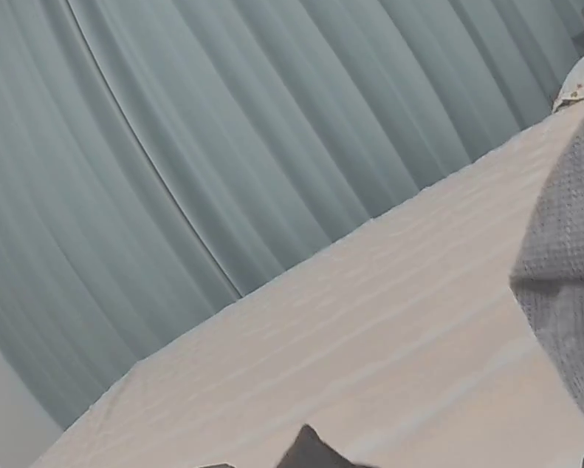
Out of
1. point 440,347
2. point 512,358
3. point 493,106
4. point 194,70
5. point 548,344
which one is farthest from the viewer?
point 194,70

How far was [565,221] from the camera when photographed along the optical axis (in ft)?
0.378

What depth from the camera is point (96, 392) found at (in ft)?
6.230

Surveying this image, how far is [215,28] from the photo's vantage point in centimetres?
131.2

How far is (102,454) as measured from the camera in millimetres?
490

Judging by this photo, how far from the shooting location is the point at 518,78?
109.3 cm

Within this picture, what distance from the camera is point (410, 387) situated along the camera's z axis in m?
0.194

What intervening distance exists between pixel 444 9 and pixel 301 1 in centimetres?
47.0

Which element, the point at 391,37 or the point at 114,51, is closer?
the point at 391,37

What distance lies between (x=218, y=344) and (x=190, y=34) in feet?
3.729

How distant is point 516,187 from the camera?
0.420 m

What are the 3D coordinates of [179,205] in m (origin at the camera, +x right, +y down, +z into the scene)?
(-0.429, -0.111, 1.492)

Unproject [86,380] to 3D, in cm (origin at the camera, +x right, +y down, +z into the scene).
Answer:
(-112.2, 72.6, 190.4)

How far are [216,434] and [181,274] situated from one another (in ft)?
4.281

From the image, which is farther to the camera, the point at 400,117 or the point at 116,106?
the point at 116,106

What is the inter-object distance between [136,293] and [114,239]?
243mm

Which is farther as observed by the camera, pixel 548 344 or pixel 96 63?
pixel 96 63

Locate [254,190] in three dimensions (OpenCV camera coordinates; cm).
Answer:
(-13.6, -15.4, 139.8)

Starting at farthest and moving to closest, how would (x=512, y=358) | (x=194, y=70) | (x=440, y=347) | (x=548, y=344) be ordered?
(x=194, y=70)
(x=440, y=347)
(x=512, y=358)
(x=548, y=344)

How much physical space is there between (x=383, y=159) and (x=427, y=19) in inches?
19.18

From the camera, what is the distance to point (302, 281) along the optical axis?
0.756 m

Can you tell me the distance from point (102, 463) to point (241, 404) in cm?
27.6

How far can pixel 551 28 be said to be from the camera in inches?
40.78
